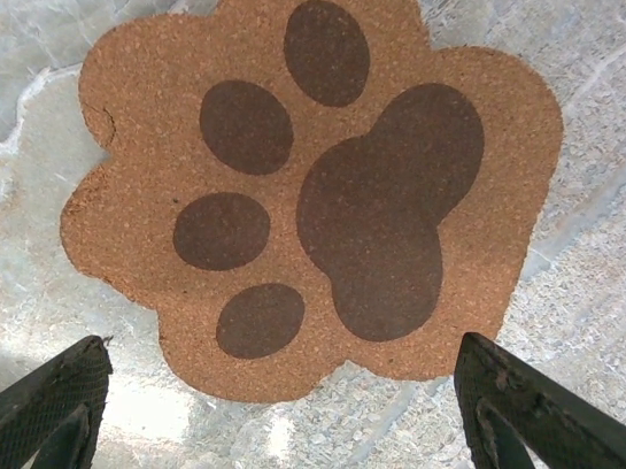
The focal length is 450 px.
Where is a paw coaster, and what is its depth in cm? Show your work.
Location: (308, 164)
Edges: (79, 100), (525, 254)
Span in the image = √((525 − 79)² + (254 − 100)²) = 472 px
Physical span ≈ 12.5 cm
Depth = focal length × physical span ÷ span in the image = 450 × 12.5 ÷ 472 = 11.9 cm
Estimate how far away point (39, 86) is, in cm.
10.9
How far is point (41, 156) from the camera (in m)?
0.113
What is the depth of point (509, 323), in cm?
13.0
